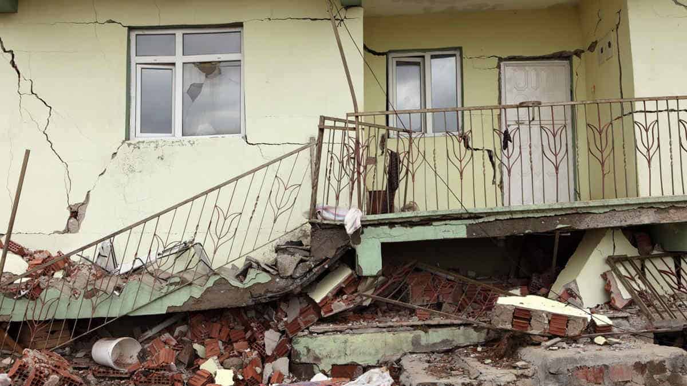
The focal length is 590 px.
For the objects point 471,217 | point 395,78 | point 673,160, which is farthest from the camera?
point 395,78

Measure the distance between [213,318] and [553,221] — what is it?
3587 mm

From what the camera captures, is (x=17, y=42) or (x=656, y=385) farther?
(x=17, y=42)

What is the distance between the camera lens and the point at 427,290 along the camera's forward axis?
6.46m

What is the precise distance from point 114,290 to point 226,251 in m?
1.33

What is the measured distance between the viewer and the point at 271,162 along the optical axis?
18.8ft

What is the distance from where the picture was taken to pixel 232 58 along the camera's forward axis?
704cm

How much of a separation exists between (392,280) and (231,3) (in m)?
3.74

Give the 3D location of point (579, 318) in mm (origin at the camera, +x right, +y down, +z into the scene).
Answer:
(2086, 1110, 5230)

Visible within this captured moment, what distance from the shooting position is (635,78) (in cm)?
673

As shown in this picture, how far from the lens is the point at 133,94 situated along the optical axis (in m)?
7.02

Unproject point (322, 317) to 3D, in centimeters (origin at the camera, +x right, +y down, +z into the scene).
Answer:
(-22, 126, 597)

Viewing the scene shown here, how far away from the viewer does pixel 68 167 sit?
6.86 m

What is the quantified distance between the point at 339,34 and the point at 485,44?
2.16 metres

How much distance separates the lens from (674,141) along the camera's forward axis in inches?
266

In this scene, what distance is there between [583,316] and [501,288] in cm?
140

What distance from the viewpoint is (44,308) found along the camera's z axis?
581cm

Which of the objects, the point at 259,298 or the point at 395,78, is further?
the point at 395,78

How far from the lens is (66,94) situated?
693 cm

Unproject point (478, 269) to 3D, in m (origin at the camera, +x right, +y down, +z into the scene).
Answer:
(1.65, 0.93, 7.22)

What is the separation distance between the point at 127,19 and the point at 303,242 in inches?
132

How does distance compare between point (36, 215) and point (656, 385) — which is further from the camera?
point (36, 215)

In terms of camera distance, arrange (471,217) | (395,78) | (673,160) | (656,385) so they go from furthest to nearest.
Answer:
(395,78) > (673,160) > (471,217) > (656,385)
